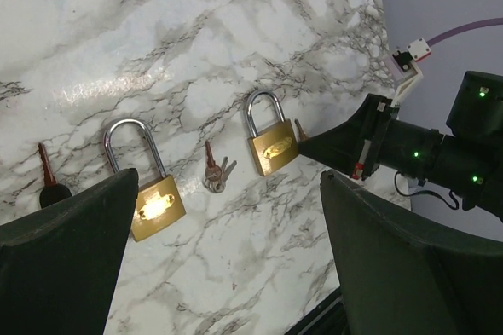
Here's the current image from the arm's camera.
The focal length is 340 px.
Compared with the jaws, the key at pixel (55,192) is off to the left.
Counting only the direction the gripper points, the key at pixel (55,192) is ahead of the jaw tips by 5.8 centimeters.
